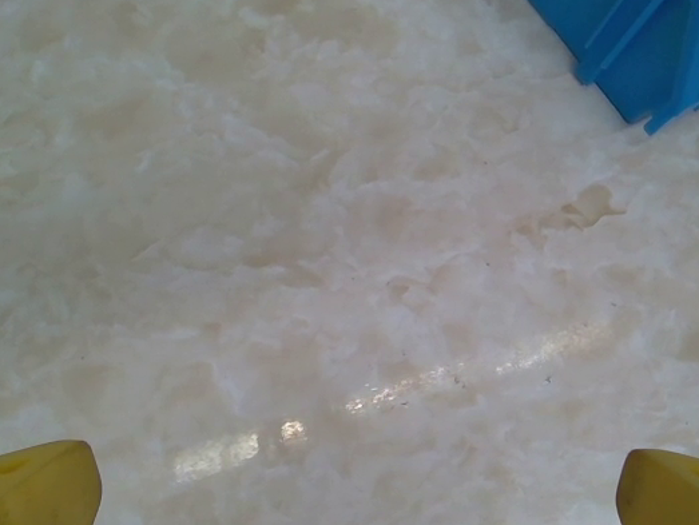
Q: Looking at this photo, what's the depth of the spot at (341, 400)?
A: Approx. 32.2 centimeters
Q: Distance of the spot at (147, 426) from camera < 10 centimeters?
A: No
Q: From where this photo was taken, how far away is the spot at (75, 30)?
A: Approx. 38.6 centimeters
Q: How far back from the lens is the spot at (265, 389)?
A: Approx. 32.2 centimeters
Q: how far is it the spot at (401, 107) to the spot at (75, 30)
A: Approx. 24.3 centimeters
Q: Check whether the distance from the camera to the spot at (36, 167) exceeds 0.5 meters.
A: No
